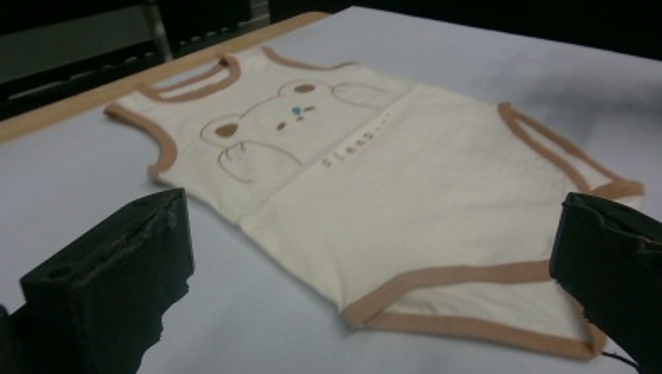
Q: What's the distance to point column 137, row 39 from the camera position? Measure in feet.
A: In camera coordinates, point column 137, row 39 has a depth of 5.8 ft.
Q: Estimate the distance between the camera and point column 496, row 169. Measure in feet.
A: The distance between the camera and point column 496, row 169 comes out to 1.0 ft.
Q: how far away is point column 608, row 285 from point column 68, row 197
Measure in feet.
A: The straight-line distance between point column 68, row 197 and point column 608, row 285 is 1.1 ft.
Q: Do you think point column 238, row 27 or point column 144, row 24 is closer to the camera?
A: The nearer to the camera, of point column 238, row 27 and point column 144, row 24, is point column 144, row 24.
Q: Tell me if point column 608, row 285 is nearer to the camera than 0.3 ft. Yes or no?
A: Yes.
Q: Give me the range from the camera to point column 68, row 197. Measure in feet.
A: Point column 68, row 197 has a depth from the camera of 0.9 ft.
